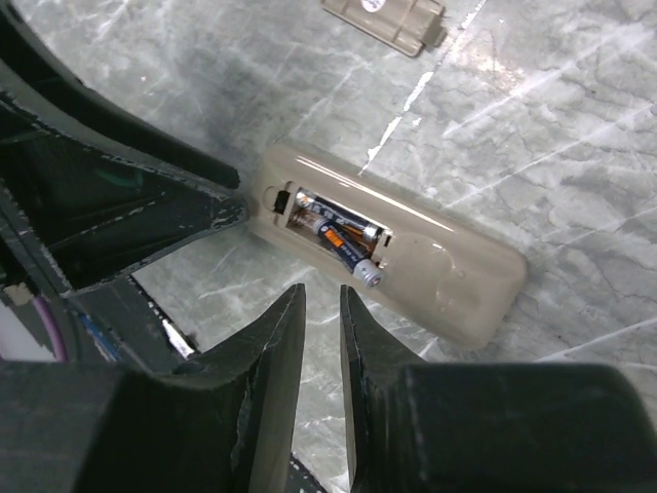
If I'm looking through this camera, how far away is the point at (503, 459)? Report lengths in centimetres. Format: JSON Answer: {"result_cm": 2.9}
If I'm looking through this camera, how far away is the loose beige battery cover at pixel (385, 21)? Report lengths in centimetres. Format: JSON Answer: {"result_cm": 17.9}
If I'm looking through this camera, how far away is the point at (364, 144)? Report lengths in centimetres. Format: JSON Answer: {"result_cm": 19.4}
